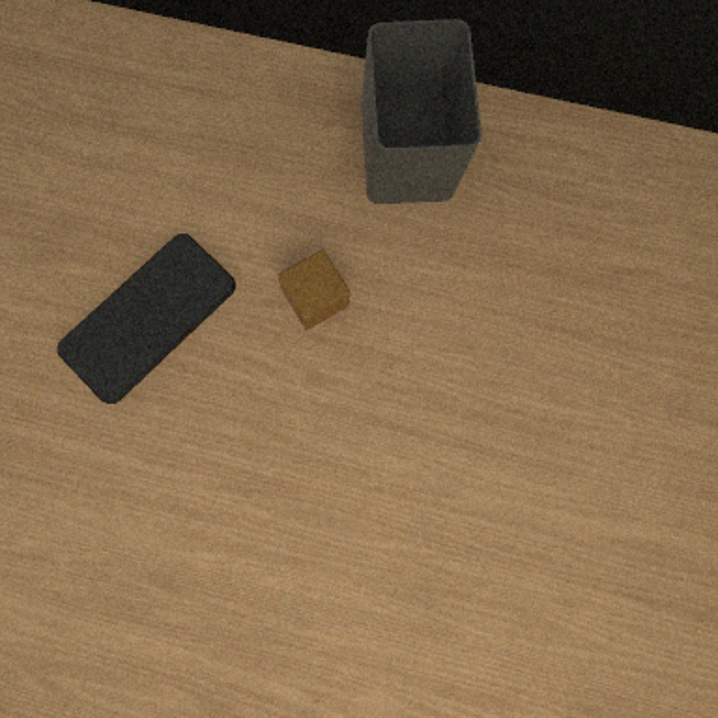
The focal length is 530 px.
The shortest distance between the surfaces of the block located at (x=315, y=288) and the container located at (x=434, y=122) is 7.5cm.
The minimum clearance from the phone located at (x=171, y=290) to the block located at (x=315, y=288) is 4.0cm.
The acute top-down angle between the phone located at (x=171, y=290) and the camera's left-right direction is 46°.
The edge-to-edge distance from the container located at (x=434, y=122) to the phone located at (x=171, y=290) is 14.2cm.
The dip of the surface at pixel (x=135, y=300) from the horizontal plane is 0°.
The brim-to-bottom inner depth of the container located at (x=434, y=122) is 8.2cm.
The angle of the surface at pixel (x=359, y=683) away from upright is 90°.
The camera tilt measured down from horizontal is 79°.
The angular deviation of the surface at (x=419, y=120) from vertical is 90°.
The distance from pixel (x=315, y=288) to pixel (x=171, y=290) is 13.0cm.
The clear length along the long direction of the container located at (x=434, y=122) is 10.7cm.
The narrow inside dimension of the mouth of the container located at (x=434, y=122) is 7.5cm.
